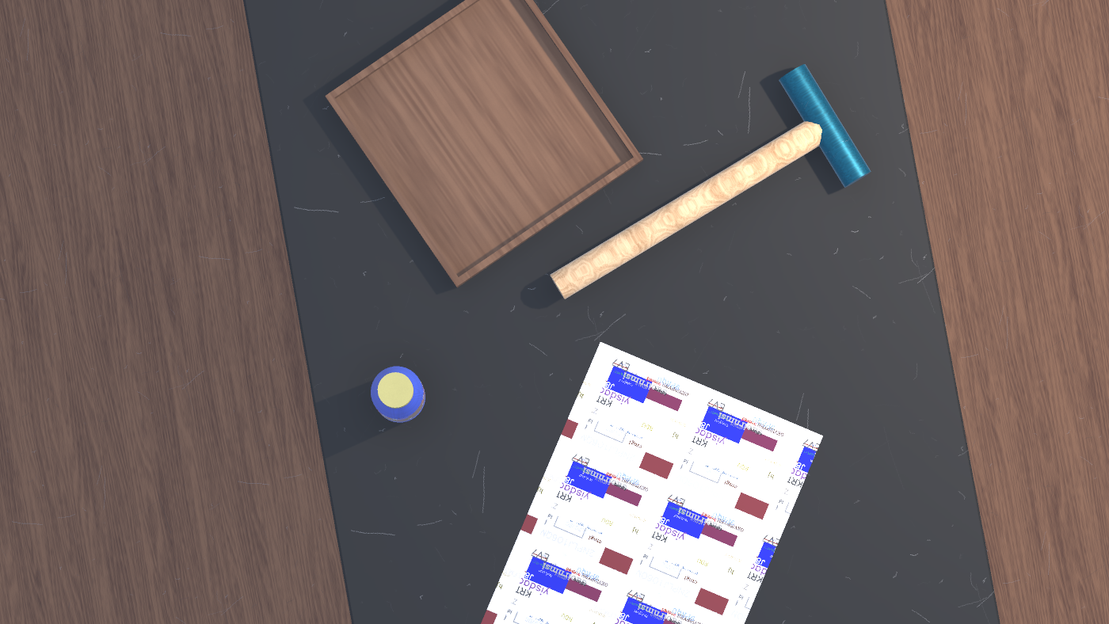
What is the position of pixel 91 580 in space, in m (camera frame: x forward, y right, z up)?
(4.794, -0.465, -0.269)

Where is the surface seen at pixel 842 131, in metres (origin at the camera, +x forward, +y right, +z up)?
(4.141, 0.250, 0.157)

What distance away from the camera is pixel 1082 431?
189.05 inches

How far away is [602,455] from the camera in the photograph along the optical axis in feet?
13.594

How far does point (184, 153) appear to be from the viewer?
15.829 feet

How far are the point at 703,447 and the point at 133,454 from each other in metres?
0.861

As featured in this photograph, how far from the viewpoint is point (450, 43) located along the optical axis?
13.671 ft

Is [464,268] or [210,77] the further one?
[210,77]

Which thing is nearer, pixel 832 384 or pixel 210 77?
pixel 832 384

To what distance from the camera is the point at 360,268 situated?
4.156 m

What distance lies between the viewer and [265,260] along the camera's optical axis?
481.7 cm

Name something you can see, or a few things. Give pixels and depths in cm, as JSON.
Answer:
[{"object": "tray", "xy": [483, 131], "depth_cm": 416.1}]

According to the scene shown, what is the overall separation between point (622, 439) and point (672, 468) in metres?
0.050

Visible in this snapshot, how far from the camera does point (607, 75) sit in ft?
13.673

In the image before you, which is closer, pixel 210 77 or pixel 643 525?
pixel 643 525

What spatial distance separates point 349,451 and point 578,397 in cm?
20.4

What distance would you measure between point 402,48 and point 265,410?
74.5 centimetres

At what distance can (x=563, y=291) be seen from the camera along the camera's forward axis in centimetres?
413.0
